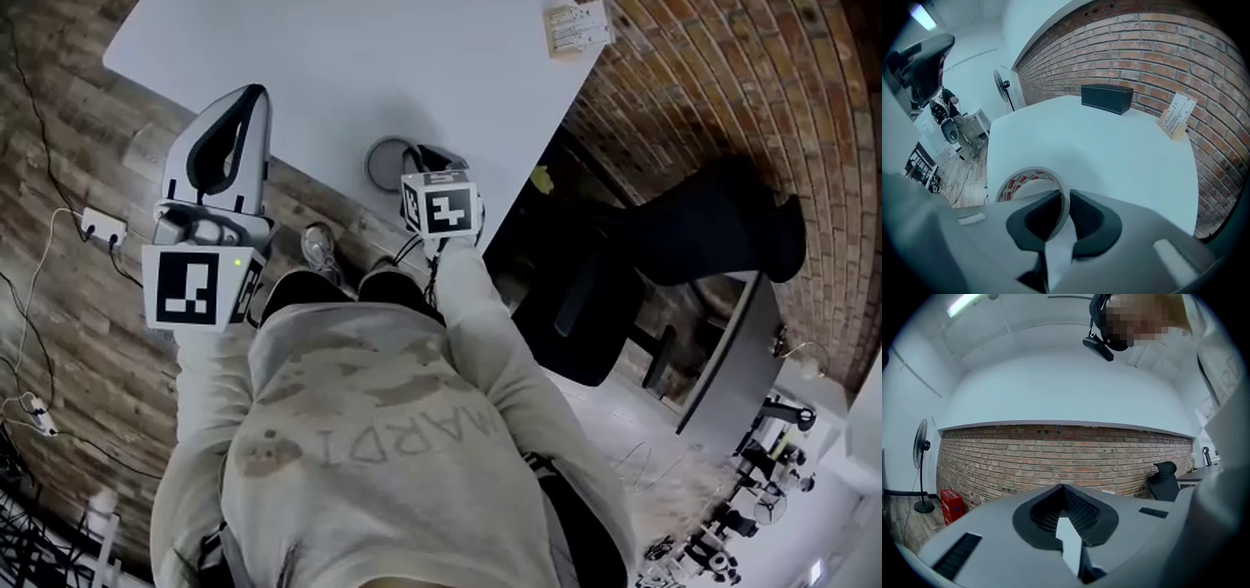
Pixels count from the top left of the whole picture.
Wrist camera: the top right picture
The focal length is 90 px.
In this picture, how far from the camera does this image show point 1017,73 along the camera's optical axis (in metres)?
1.902

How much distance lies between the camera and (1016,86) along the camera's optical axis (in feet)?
6.894

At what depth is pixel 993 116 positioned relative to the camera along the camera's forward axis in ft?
6.929

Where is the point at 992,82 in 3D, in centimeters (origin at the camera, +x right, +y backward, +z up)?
(-201.0, -162.7, 174.8)

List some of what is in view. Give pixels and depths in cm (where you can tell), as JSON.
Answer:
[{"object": "black box", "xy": [1107, 98], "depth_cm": 30.6}, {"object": "desk", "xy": [1112, 149], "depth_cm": 18.6}, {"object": "card stand", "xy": [1178, 123]}]

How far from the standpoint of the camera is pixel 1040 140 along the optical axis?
0.240 meters

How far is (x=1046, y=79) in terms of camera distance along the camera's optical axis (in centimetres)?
101.2

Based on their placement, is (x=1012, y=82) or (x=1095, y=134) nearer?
(x=1095, y=134)

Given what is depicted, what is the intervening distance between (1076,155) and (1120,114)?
26.7 cm

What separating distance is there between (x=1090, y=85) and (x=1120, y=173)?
0.380m

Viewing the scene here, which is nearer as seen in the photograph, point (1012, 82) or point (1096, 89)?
point (1096, 89)

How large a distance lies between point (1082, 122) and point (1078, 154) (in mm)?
146

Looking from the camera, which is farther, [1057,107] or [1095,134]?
[1057,107]

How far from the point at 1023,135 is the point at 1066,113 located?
0.629 feet

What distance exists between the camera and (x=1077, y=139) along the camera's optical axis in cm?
22.4

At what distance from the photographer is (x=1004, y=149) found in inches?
8.96

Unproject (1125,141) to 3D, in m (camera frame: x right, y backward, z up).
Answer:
(0.151, -0.200, 0.014)

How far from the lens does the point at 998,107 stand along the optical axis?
2097 mm
